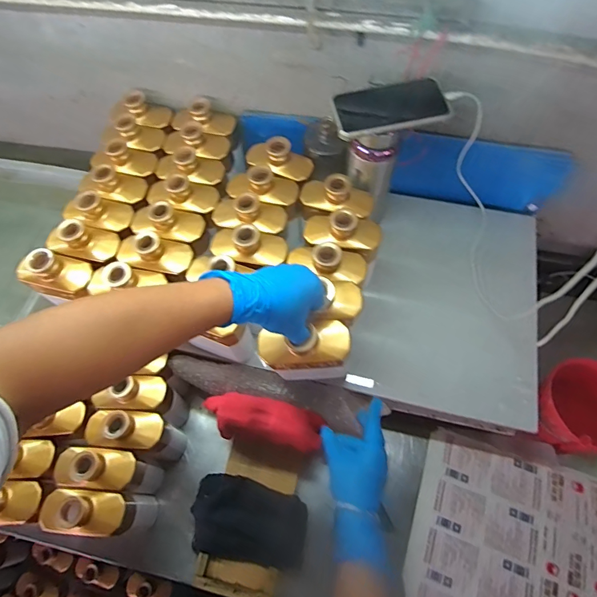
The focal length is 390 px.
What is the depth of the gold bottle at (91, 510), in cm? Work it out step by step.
Edges: (39, 509), (156, 519)
Physical size ≈ 17.3 cm
Size in the image = √((156 - 39)² + (519 - 509)²) = 117 px
Depth = focal length × physical size / size in the image = 390 × 17.3 / 117 = 57.7 cm
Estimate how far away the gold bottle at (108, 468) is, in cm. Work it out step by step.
Edges: (54, 465), (164, 476)
Physical size ≈ 17.1 cm
Size in the image = √((164 - 54)² + (476 - 465)²) = 111 px
Depth = focal length × physical size / size in the image = 390 × 17.1 / 111 = 60.1 cm
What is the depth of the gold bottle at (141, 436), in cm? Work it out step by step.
Edges: (86, 423), (187, 443)
Physical size ≈ 16.4 cm
Size in the image = √((187 - 86)² + (443 - 423)²) = 103 px
Depth = focal length × physical size / size in the image = 390 × 16.4 / 103 = 62.1 cm
